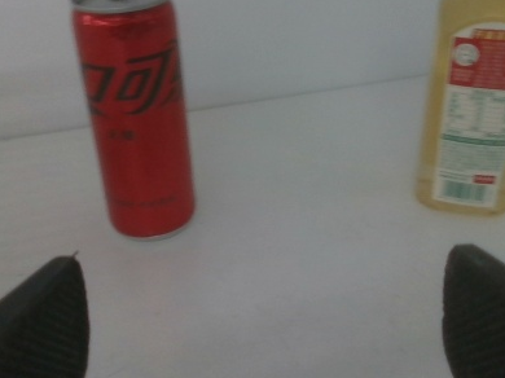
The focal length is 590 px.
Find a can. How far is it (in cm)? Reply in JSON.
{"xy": [134, 109], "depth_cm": 32.2}
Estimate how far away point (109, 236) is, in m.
0.38
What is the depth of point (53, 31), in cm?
49.2
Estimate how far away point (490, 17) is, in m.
0.31
